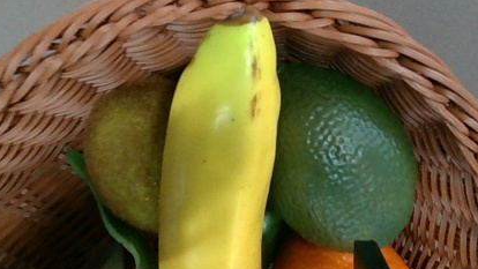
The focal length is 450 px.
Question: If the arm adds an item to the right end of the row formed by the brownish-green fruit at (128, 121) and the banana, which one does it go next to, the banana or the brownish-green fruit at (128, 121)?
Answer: the banana

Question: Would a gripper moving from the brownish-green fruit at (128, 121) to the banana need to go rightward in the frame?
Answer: yes

